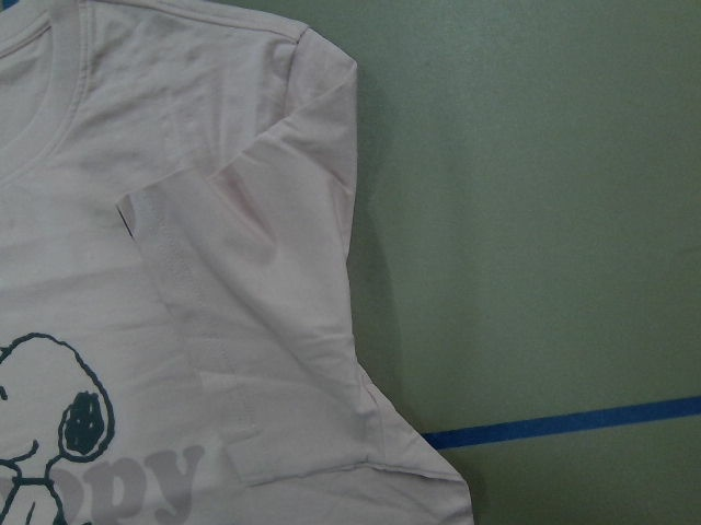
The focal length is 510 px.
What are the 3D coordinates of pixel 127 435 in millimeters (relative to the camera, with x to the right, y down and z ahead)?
(-128, 100, 289)

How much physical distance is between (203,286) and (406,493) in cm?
16.0

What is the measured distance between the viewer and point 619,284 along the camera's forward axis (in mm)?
267

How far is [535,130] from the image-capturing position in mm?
269

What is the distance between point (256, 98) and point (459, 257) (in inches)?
5.56

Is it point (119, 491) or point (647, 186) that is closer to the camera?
point (647, 186)

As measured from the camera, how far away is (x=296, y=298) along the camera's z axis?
0.268 metres

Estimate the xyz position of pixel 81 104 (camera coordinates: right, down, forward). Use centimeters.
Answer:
(-15.4, -8.9, 28.8)

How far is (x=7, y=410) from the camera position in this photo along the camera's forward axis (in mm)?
295

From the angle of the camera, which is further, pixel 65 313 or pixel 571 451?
pixel 65 313

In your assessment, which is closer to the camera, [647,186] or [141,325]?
[647,186]

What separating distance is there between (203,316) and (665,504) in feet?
0.879

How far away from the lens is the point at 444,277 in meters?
0.274

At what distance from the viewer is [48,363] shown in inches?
11.54

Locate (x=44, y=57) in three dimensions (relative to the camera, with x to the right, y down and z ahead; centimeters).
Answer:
(-17.5, -11.6, 28.8)

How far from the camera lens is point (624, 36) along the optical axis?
264mm

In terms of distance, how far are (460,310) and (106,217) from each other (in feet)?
0.674

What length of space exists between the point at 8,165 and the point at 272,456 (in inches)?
8.88

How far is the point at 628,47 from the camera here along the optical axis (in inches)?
10.38

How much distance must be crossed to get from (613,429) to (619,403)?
0.047 ft

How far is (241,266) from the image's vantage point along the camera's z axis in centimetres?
27.9
